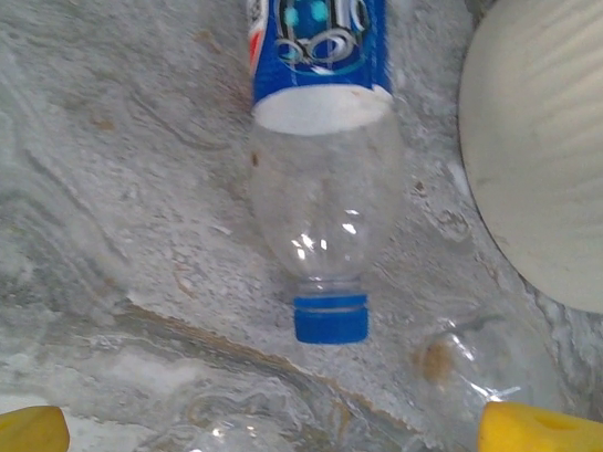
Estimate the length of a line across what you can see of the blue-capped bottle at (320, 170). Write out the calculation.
Actual size ≈ 6.0 cm
Edges: (251, 172), (401, 169)
Size in the image = √((401 − 251)² + (172 − 169)²) = 150 px
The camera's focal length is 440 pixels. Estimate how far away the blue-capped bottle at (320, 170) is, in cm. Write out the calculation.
Depth = focal length × actual size / size in the image = 440 × 6.0 / 150 = 17.6 cm
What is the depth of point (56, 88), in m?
0.175
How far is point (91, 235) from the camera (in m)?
0.176
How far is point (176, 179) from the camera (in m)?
0.190
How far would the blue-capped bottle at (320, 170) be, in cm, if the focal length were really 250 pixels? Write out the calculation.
Depth = focal length × actual size / size in the image = 250 × 6.0 / 150 = 10.0 cm
